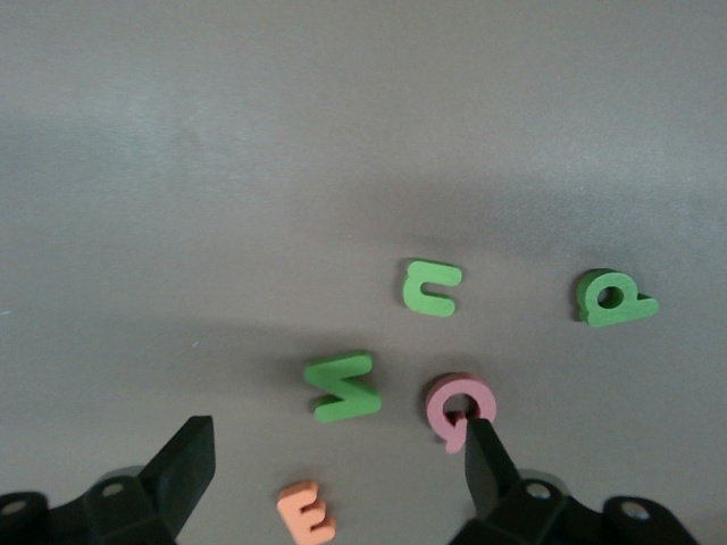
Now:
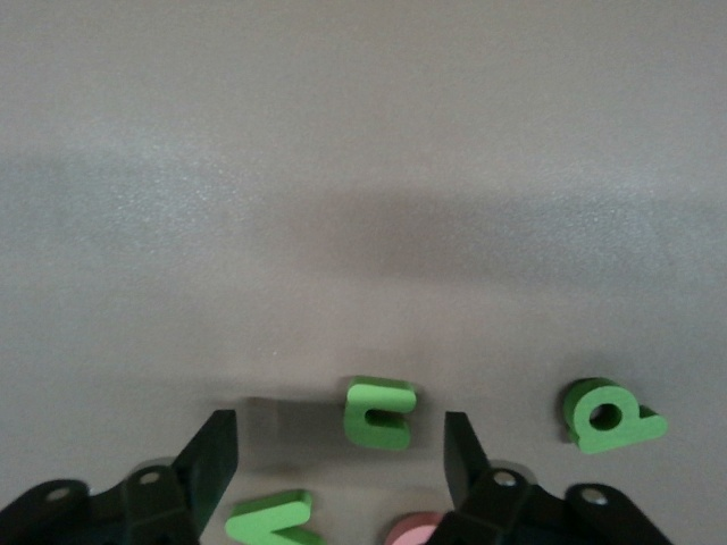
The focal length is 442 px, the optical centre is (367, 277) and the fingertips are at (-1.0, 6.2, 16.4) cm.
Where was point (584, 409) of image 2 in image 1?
[593, 290]
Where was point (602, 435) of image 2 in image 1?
[606, 312]
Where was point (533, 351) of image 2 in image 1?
[555, 244]
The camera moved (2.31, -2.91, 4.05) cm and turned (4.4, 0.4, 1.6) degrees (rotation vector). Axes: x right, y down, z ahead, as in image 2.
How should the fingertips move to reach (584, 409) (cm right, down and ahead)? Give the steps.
In image 1: (593, 290)
Lens distortion: small
With the camera's turn undone = (593, 290) rotated by (-4.4, -0.4, -1.6) degrees = (591, 318)
Shift in y = 318 − 409 = -91 px
Pixels from centre = 318 − 277 = 41 px
Depth = (focal length × move down − pixels from centre × move ahead) ÷ shift = (442 × (-2.91) − 41 × 4.05) ÷ (-91) = (-1286.22 − 166.05) ÷ (-91) = -1452.27 ÷ (-91) = 16.0 cm
Right of the camera = (x − centre x) × depth ÷ focal length = (584 − 367) × 16.0 ÷ 442 = 7.9 cm
Down from the camera = (y − centre y) × depth ÷ focal length = (409 − 277) × 16.0 ÷ 442 = 4.8 cm
Offset = (right, down, depth) − fingertips = (7.9, 4.8, 16.0) − (-1.0, 6.2, 16.4) = (8.9, -1.4, -0.4) cm
If I closed now, would that point be between the fingertips? no
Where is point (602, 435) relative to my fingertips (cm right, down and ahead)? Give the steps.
In image 1: (606, 312)
Lens distortion: small
With the camera's turn undone = (606, 312) rotated by (-4.4, -0.4, -1.6) degrees = (605, 340)
Shift in y = 340 − 435 = -95 px
Pixels from centre = 340 − 277 = 63 px
Depth = (focal length × move down − pixels from centre × move ahead) ÷ shift = (442 × (-2.91) − 63 × 4.05) ÷ (-95) = (-1286.22 − 255.15) ÷ (-95) = -1541.37 ÷ (-95) = 16.2 cm
Right of the camera = (x − centre x) × depth ÷ focal length = (602 − 367) × 16.2 ÷ 442 = 8.6 cm
Down from the camera = (y − centre y) × depth ÷ focal length = (435 − 277) × 16.2 ÷ 442 = 5.8 cm
Offset = (right, down, depth) − fingertips = (8.6, 5.8, 16.2) − (-1.0, 6.2, 16.4) = (9.6, -0.4, -0.2) cm
If I closed now, would that point be between the fingertips? no
